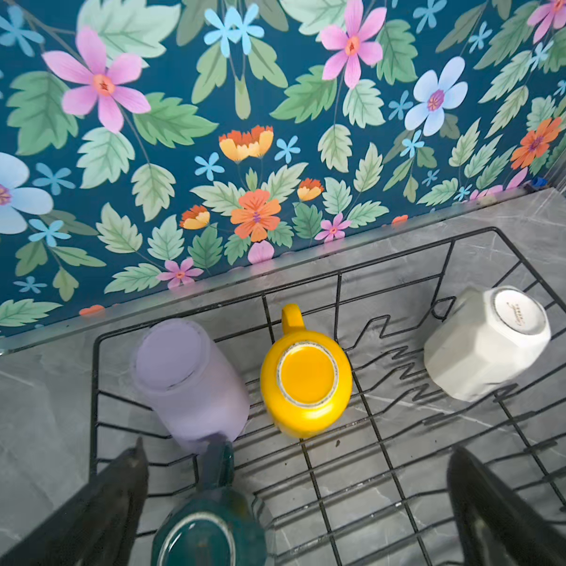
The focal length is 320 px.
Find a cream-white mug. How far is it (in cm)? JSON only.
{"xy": [486, 343], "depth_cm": 28.3}
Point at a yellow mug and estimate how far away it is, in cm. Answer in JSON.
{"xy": [307, 382], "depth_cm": 25.9}
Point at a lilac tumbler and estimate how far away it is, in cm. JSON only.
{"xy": [187, 382], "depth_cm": 23.0}
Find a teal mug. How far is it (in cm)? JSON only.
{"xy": [209, 534], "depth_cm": 19.5}
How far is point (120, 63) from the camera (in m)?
0.27
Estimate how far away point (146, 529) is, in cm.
30.9
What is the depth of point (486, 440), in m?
0.35
